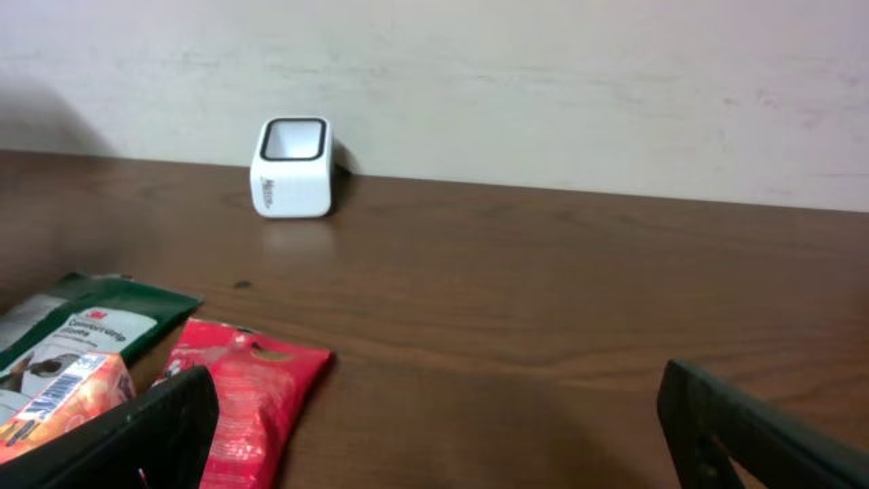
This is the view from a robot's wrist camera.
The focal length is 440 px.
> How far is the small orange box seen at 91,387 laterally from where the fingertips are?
left 18.5 cm
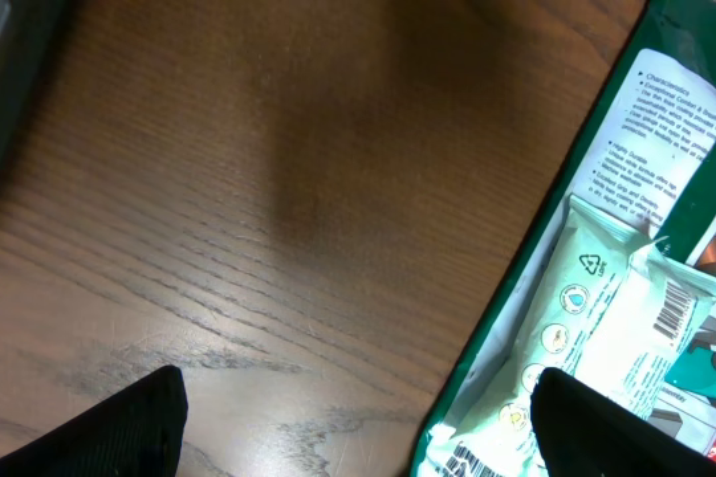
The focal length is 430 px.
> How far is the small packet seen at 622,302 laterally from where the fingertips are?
right 11.7 cm
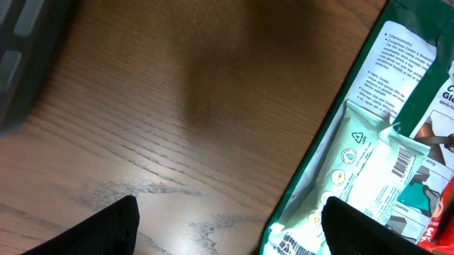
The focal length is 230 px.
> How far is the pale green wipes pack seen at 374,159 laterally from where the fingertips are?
right 11.8 cm
